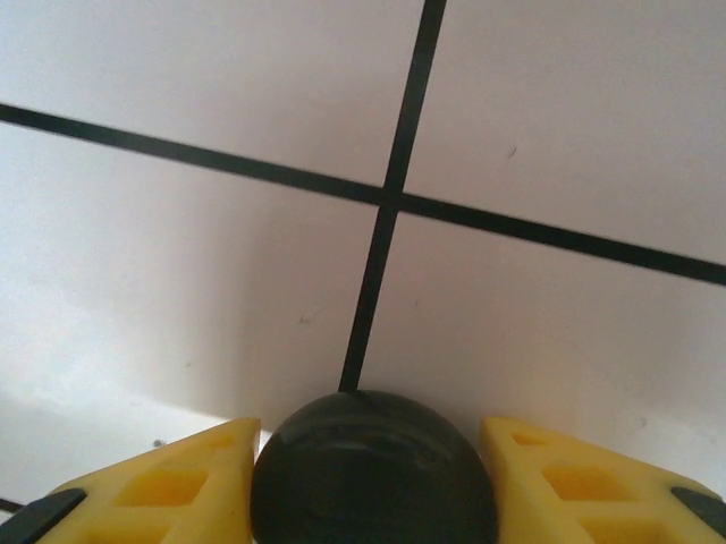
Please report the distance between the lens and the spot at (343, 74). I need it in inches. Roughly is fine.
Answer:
3 in
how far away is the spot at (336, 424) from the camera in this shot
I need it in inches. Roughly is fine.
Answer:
3 in
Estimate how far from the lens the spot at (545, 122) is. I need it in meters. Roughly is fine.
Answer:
0.08 m
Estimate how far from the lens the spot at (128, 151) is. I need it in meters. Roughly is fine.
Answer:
0.09 m
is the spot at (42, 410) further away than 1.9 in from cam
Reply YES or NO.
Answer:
YES
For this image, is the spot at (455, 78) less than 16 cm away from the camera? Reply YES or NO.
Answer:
YES
